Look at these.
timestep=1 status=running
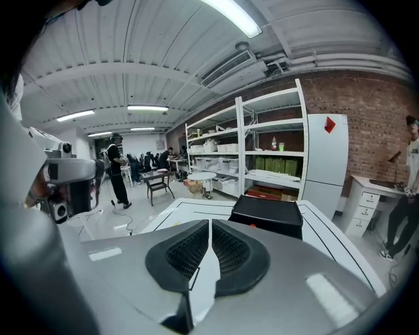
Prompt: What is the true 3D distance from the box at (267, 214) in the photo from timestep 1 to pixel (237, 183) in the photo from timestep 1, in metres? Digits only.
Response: 1.75

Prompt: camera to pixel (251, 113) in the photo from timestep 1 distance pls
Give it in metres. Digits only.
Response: 1.93

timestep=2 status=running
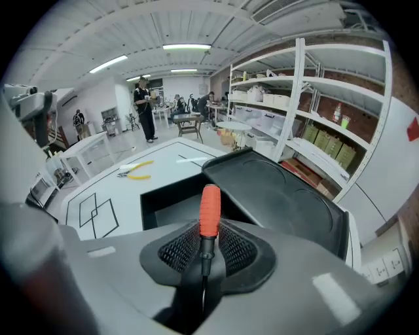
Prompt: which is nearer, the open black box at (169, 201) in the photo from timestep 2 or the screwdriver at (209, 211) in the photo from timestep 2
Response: screwdriver

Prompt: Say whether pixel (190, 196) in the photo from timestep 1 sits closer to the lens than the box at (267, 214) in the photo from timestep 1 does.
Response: no

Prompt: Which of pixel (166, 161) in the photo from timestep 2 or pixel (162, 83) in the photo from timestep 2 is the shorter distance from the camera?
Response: pixel (166, 161) in the photo from timestep 2

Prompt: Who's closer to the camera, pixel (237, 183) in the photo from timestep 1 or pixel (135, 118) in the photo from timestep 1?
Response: pixel (237, 183) in the photo from timestep 1

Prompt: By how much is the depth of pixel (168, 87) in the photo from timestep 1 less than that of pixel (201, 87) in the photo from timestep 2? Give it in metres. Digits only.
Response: 2.98

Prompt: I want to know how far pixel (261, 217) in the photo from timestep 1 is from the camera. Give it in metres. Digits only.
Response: 0.30

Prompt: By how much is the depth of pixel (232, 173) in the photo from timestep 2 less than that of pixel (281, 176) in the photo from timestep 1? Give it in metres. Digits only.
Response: 1.17

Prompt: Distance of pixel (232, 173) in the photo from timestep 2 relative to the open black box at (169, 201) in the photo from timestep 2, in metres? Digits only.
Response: 0.13

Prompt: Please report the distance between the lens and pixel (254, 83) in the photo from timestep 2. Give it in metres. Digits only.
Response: 1.59

